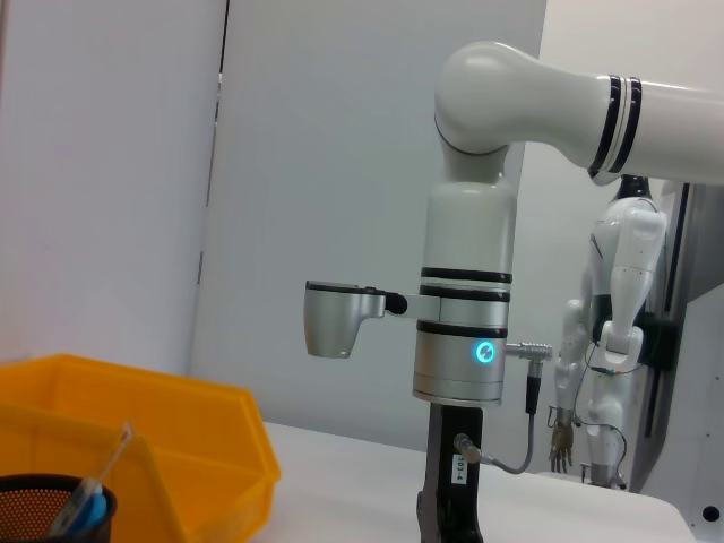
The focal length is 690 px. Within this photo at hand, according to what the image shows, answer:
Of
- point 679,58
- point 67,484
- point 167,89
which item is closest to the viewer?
point 67,484

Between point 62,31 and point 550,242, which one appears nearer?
point 62,31

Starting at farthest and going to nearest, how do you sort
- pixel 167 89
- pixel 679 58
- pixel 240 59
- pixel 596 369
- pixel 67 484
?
pixel 679 58
pixel 596 369
pixel 240 59
pixel 167 89
pixel 67 484

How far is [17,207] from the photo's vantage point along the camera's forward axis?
56.0 centimetres

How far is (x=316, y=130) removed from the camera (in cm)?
87.0

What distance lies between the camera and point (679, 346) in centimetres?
181.7

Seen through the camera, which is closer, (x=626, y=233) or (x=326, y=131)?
(x=326, y=131)

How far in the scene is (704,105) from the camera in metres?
0.432

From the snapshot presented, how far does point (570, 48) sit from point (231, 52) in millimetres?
1639

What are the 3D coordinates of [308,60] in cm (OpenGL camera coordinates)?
(-5.8, 26.9, -86.9)

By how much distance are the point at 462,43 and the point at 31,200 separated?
0.521 metres

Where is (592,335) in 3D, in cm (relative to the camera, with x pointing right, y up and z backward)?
(65.2, -16.8, -190.0)

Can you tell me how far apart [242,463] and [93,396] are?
14.3 cm

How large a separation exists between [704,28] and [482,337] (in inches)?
82.70

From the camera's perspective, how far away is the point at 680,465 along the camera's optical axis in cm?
181.9

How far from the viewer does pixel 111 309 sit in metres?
0.712

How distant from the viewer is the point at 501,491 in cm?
72.3

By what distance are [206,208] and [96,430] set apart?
51.2 cm

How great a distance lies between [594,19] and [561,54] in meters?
0.141

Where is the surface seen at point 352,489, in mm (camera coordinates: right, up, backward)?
(-2, -212, -680)

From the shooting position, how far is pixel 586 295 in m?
2.077

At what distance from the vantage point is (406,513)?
63.9cm
